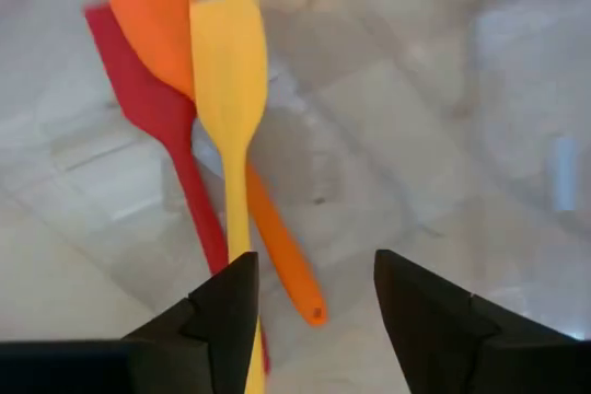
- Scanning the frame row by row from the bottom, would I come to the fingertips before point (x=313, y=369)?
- Nope
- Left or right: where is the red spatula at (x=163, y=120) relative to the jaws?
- Left
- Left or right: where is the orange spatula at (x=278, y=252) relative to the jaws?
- Left
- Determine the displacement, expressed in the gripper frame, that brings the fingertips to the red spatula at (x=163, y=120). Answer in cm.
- Left: 6.7 cm; up: 3.3 cm; forward: 7.8 cm
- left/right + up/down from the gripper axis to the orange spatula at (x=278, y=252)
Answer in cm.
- Left: 1.2 cm; down: 3.5 cm
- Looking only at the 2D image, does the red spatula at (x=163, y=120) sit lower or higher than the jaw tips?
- Higher
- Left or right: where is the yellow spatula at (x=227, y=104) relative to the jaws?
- Left
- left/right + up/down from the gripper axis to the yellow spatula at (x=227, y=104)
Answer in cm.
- Left: 3.3 cm; up: 4.3 cm
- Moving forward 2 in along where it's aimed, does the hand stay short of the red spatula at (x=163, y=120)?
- Yep
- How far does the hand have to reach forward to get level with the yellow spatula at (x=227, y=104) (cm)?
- 5.6 cm
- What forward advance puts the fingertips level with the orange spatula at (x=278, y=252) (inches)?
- 2.8 in
